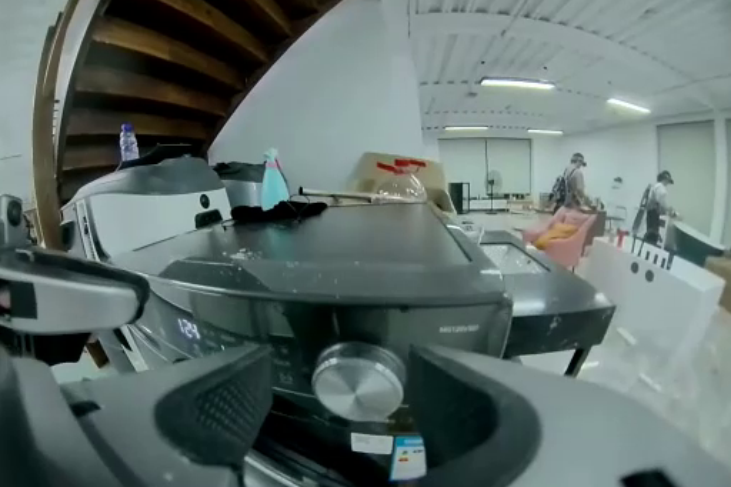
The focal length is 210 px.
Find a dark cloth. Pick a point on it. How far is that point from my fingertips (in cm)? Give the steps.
Where the fingertips would meet: pixel (325, 338), depth ≈ 10.7 cm
Dark cloth: pixel (287, 210), depth ≈ 51.2 cm
Forward = object depth − fingertip depth = 51.2 − 10.7 = 40.5 cm
Right of the fingertips ≈ -11.9 cm
Down from the fingertips ≈ -11.9 cm
Total distance = √(forward² + right² + down²) = √(40.5² + (-11.9)² + (-11.9)²) = 43.9 cm
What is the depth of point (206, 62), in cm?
103.7
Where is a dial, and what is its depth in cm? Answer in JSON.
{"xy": [357, 380], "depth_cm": 12.4}
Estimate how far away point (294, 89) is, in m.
1.42
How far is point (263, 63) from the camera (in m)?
1.34
